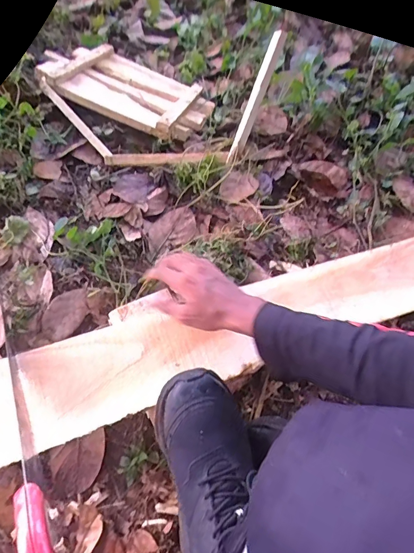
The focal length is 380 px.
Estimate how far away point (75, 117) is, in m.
0.759
